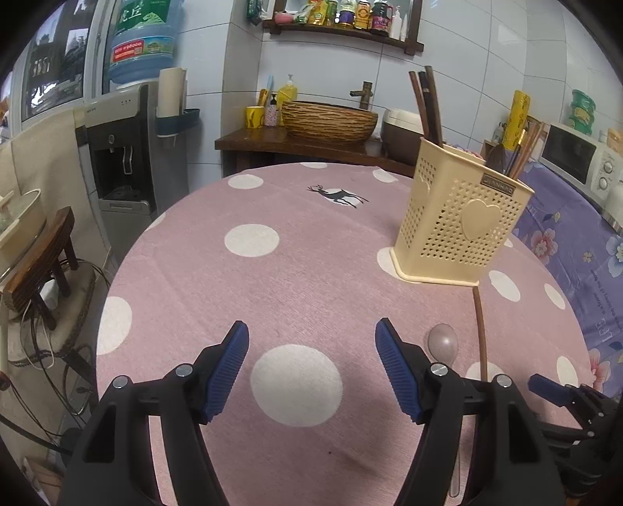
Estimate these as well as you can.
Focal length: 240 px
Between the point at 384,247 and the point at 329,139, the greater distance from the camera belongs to the point at 329,139.
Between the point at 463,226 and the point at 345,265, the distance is 141 mm.
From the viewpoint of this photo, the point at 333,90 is 952 mm away.
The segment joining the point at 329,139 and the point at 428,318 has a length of 726 mm.
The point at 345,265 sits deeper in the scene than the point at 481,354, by 86 mm.
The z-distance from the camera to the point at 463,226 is 213 mm.
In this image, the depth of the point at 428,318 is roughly 224 mm.
